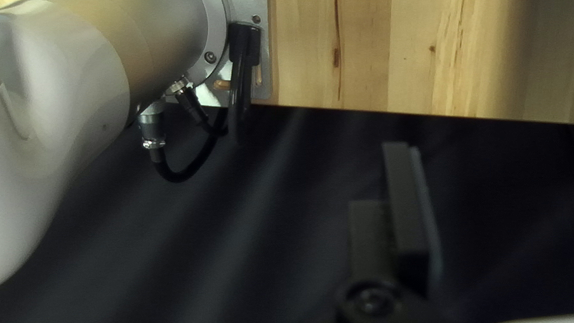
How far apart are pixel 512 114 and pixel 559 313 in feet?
0.759

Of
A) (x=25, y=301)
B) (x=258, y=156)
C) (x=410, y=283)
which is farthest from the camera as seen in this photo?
(x=258, y=156)

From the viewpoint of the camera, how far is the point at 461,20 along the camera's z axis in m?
0.492

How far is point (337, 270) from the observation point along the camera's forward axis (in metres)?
0.720

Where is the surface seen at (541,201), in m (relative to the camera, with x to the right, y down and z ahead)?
(0.311, 0.048, 0.804)

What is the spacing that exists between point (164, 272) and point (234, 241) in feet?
0.296

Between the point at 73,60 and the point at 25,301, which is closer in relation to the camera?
the point at 73,60

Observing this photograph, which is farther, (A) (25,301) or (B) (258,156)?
(B) (258,156)

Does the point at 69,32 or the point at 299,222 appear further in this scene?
the point at 299,222

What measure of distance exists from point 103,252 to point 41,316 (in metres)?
0.108

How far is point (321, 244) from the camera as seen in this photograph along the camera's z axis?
2.501ft

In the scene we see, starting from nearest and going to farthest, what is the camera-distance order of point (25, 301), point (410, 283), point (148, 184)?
point (410, 283)
point (25, 301)
point (148, 184)

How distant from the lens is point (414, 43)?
20.01 inches

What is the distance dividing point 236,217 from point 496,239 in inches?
11.84

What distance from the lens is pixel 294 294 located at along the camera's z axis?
68.4 cm

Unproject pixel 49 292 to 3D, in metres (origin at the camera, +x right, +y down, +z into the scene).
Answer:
(-0.232, 0.129, 0.678)

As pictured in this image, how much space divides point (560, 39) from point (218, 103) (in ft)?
0.882

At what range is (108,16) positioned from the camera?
1.303 ft

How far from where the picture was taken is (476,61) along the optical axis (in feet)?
1.652

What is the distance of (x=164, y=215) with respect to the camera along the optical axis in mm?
804

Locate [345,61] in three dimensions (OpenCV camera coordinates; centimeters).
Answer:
(4.7, -7.8, 52.7)

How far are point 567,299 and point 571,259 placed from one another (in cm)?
7.2

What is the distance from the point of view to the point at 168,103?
1.798 ft
